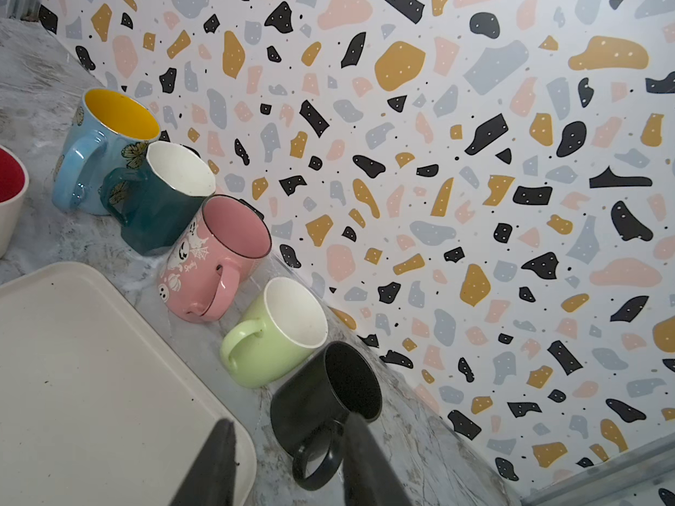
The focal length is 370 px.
For the red mug at (x=220, y=247) and the black mug at (x=311, y=435), the object farther from the fingertips of the gripper is the black mug.
Along the image's vertical axis, the green mug at (x=278, y=332) is displaced from the red mug at (x=220, y=247) in this direction: down.
